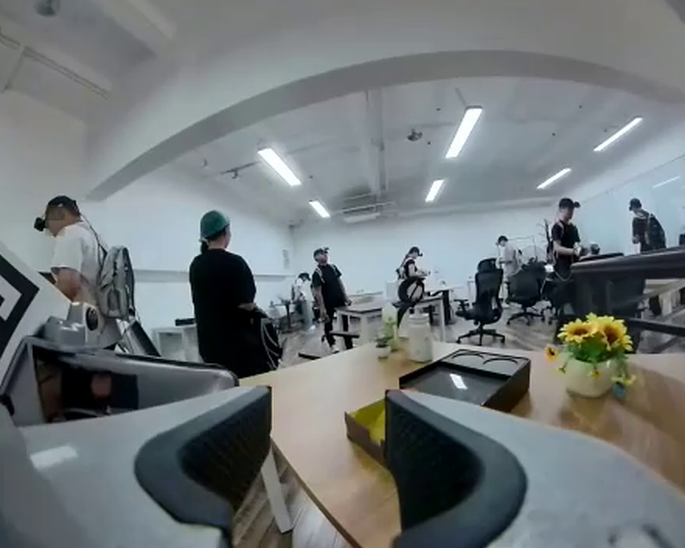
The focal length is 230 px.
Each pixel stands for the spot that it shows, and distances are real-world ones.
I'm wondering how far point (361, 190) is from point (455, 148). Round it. 2.8 metres
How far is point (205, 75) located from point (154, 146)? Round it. 0.6 metres
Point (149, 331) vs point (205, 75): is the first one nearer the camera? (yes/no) No
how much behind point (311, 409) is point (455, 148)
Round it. 2.5 metres
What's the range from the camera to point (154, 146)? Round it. 1.2 metres
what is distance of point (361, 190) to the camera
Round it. 5.6 metres
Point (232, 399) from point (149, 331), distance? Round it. 3.4 metres
